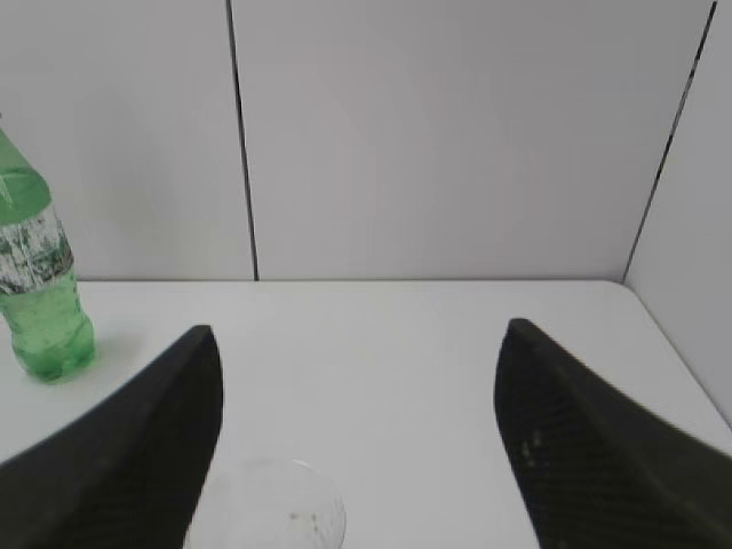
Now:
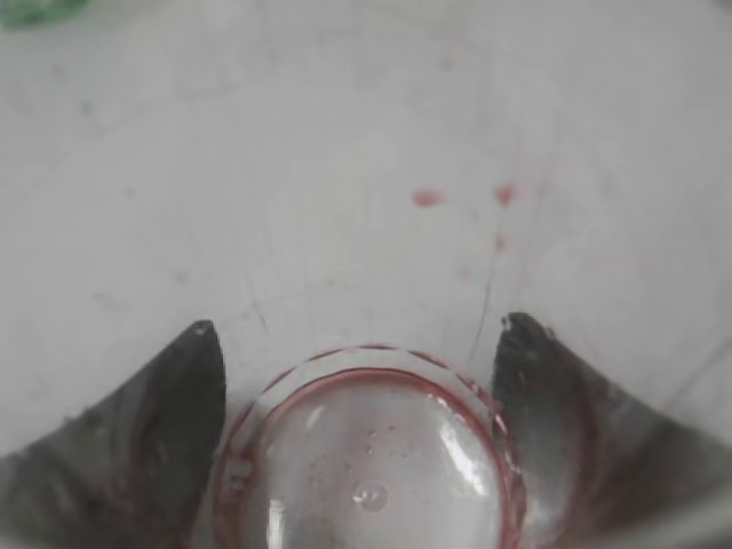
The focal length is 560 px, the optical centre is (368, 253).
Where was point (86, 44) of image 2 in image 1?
hidden
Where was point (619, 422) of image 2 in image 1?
on the gripper
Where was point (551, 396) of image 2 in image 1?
on the gripper
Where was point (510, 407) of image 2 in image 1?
on the gripper
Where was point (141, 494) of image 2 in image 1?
on the gripper
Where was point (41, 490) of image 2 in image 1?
on the gripper
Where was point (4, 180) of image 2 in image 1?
hidden
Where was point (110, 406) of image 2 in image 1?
on the gripper
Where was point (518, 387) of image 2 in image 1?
on the gripper
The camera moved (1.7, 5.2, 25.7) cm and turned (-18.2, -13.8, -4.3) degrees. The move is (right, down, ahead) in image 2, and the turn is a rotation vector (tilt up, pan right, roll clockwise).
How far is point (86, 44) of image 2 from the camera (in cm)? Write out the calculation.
In image 1: hidden, so can't triangulate
Estimated depth: about 20.9 cm
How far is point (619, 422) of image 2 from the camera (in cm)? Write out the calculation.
In image 1: it moves with the camera, so can't triangulate
Estimated depth: about 8.2 cm
